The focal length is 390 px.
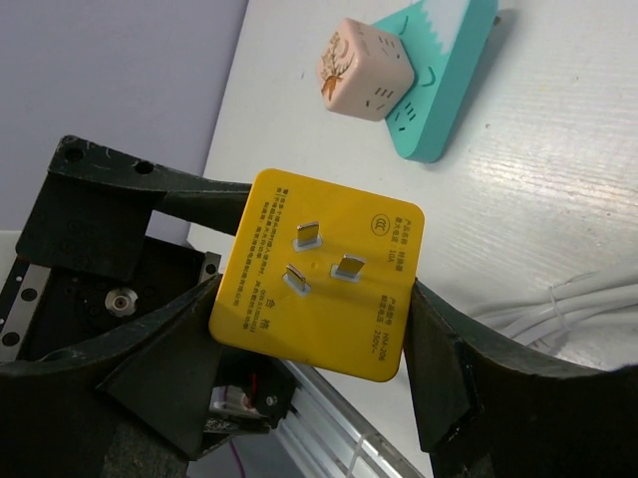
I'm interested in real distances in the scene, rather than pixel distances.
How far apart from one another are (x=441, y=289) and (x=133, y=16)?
1.903 feet

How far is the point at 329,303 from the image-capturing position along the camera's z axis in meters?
0.121

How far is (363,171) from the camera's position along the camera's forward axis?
1.330 feet

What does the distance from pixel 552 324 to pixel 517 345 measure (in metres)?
0.173

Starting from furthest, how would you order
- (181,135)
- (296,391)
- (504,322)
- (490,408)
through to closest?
(181,135), (296,391), (504,322), (490,408)

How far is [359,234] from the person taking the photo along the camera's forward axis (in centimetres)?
12.8

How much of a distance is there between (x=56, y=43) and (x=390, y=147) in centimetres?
48.4

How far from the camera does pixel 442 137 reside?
1.060ft

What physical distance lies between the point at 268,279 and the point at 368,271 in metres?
0.031

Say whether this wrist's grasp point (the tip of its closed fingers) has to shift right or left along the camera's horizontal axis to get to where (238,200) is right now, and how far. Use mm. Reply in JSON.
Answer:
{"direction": "left", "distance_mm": 34}

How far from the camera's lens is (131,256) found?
0.636 ft

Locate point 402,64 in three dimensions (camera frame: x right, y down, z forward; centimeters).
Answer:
(6.0, -13.8, 31.0)

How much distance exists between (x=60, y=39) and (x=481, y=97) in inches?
21.76

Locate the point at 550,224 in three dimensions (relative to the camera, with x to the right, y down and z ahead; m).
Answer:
(0.153, -0.009, 0.266)

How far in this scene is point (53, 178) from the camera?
185mm

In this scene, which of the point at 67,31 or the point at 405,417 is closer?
the point at 405,417

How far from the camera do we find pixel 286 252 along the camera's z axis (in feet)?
0.410

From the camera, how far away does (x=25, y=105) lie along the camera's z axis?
52.5 centimetres

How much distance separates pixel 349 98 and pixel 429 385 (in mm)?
260

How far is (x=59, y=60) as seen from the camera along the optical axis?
1.745 feet

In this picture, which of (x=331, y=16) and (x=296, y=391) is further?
(x=331, y=16)

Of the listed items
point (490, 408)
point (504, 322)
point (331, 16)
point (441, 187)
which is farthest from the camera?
point (331, 16)

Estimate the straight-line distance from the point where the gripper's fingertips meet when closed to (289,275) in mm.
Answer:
28

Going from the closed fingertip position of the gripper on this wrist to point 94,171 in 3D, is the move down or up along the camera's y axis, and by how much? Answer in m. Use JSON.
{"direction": "up", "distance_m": 0.049}

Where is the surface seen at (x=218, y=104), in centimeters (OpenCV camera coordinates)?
(-19.0, -23.4, 68.6)

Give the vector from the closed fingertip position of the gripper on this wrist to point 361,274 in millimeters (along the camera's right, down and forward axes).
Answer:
(16, -7, -25)

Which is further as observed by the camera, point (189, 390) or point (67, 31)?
point (67, 31)
